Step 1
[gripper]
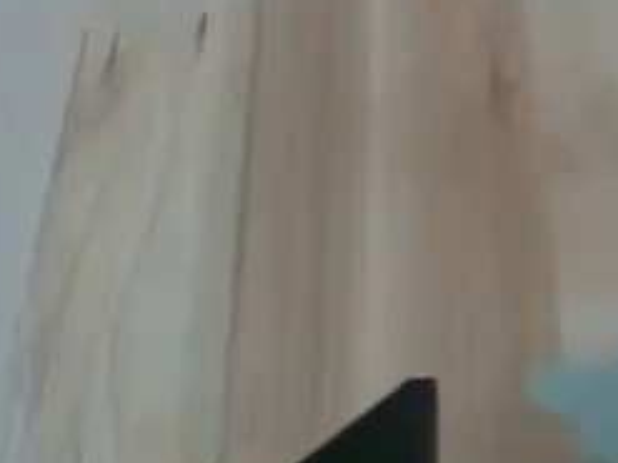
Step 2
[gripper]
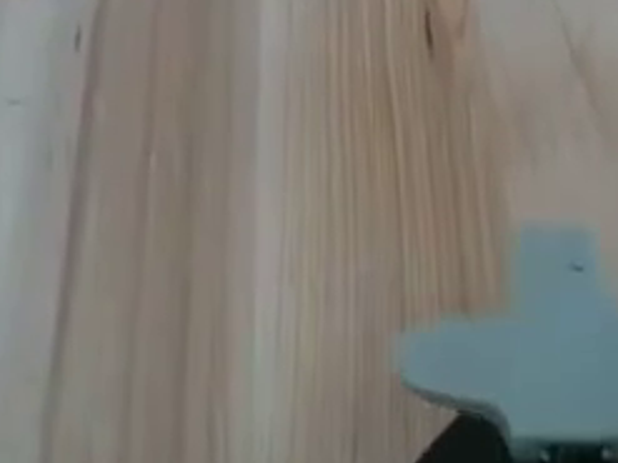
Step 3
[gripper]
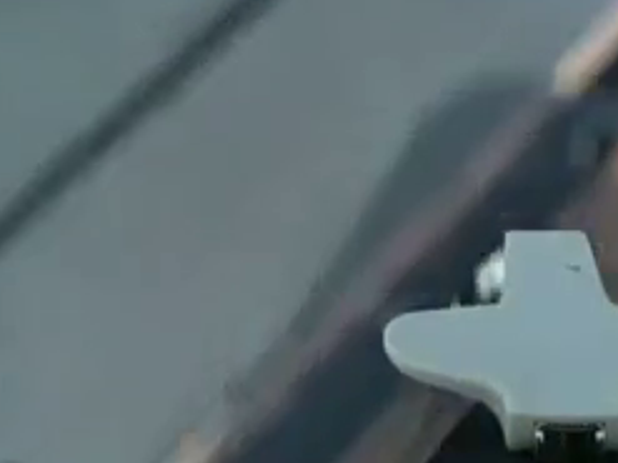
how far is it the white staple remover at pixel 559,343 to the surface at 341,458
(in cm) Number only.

17.9

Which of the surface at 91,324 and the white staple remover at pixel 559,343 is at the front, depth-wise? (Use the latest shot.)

white staple remover at pixel 559,343

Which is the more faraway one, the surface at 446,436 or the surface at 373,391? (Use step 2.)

surface at 373,391

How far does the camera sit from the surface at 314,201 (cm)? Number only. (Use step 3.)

155.5

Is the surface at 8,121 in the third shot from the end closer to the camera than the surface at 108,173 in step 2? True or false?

False.

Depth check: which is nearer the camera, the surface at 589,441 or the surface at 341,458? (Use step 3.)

surface at 589,441

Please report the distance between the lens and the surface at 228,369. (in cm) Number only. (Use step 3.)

144.0

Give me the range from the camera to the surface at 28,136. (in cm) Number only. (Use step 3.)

201.4

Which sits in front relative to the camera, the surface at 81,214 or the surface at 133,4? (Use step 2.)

surface at 81,214

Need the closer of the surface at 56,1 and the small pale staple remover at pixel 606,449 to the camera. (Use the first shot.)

small pale staple remover at pixel 606,449

